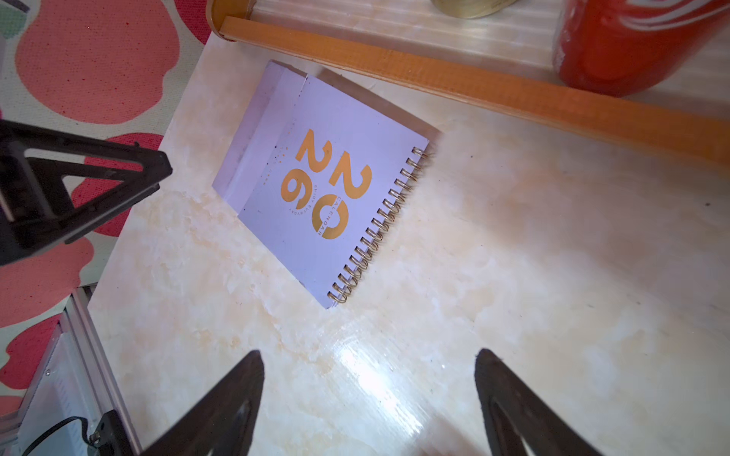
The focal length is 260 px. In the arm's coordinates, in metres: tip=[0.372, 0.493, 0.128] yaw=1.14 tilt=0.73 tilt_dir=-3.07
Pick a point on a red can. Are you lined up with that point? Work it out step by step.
Red can: pixel (632, 39)
Going straight down, the gripper lands at: (424, 317)
Offset right in the image: about 0.107 m
Offset up in the image: about 0.126 m
Image right, in the arm's axes = (cos(yaw), sin(yaw)) = (cos(1.14), sin(1.14)) = (0.418, 0.909)
Image up, in the arm's axes = (-sin(yaw), cos(yaw)) = (-0.909, 0.418)
Move = offset right * image right + offset up * image up = 0.107 * (0.418, 0.909) + 0.126 * (-0.909, 0.418) = (-0.070, 0.150) m
New position = tip + move = (0.372, 0.493) + (-0.070, 0.150) = (0.302, 0.643) m
Length of the move = sqrt((-0.070)^2 + 0.150^2) = 0.166 m
Lined up (within 0.02 m)? 0.166 >= 0.02, so no
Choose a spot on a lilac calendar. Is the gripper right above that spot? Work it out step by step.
Lilac calendar: pixel (328, 190)
Going straight down, the gripper lands at: (424, 317)
Offset right in the image: about -0.077 m
Offset up in the image: about 0.095 m
Image right, in the arm's axes = (cos(yaw), sin(yaw)) = (cos(1.14), sin(1.14)) = (0.418, 0.909)
Image up, in the arm's axes = (-sin(yaw), cos(yaw)) = (-0.909, 0.418)
Move = offset right * image right + offset up * image up = -0.077 * (0.418, 0.909) + 0.095 * (-0.909, 0.418) = (-0.119, -0.030) m
New position = tip + move = (0.372, 0.493) + (-0.119, -0.030) = (0.253, 0.463) m
Length of the move = sqrt((-0.119)^2 + (-0.030)^2) = 0.123 m
Lined up (within 0.02 m)? 0.123 >= 0.02, so no
